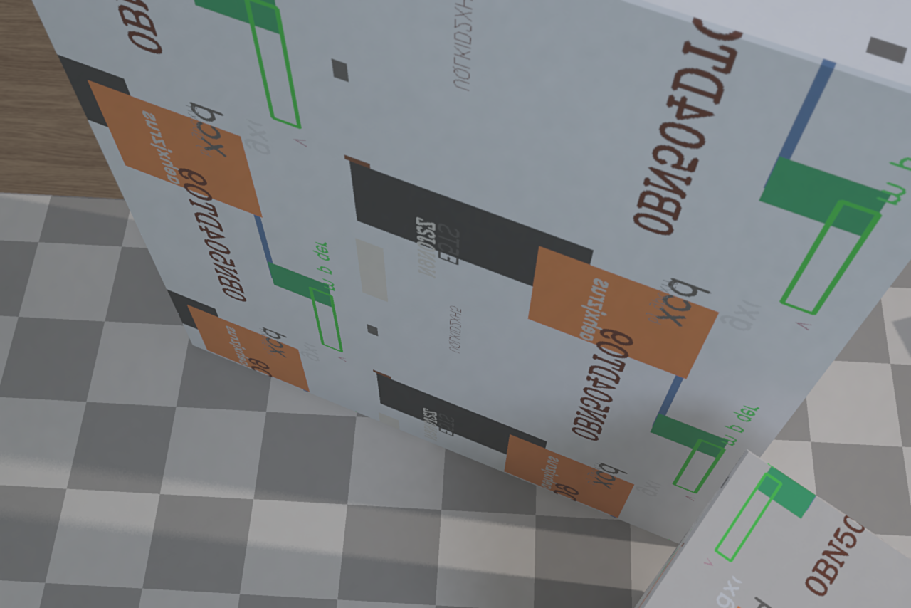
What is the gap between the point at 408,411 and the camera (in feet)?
1.419

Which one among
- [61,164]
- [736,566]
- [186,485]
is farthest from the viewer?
[61,164]

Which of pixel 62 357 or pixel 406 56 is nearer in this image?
pixel 406 56

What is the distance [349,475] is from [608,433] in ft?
0.409

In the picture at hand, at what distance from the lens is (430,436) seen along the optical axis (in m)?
0.447

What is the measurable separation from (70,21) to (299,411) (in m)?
0.212

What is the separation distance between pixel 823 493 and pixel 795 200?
250 millimetres

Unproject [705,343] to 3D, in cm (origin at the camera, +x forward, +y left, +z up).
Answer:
(29.5, -6.7, -1.1)

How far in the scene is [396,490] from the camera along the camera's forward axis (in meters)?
0.444

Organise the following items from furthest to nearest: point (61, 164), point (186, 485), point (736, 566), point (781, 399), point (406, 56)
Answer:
point (61, 164)
point (186, 485)
point (781, 399)
point (736, 566)
point (406, 56)

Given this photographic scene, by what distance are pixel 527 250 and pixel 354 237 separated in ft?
0.198

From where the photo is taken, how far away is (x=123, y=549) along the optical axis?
0.432m

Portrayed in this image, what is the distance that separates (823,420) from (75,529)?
1.018ft

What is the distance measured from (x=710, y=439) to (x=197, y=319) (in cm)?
21.3

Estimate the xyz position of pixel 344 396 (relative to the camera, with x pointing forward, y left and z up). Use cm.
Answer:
(44.9, 4.6, -3.8)

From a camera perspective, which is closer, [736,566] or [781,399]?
[736,566]

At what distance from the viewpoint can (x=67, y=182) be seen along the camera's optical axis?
1.378m

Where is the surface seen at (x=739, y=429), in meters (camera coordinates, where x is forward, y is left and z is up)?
(0.330, -0.086, -0.038)

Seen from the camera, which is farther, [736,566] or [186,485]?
[186,485]

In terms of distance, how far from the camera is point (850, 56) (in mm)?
196

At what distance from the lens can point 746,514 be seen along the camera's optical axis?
0.276m

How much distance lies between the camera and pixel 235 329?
1.428 ft

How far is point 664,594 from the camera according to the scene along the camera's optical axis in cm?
26.7
